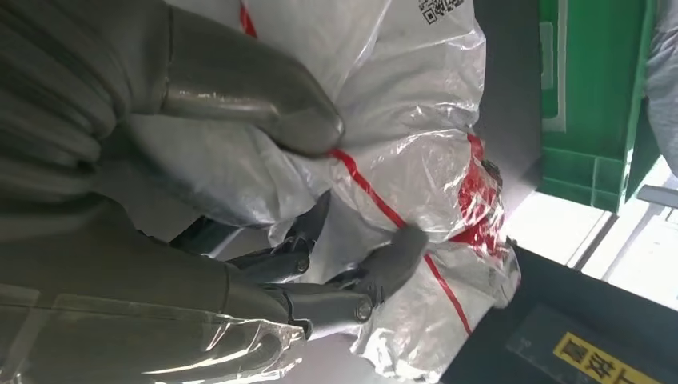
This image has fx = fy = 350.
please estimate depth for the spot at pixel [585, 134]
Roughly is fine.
0.33 m
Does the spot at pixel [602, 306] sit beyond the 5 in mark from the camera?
Yes
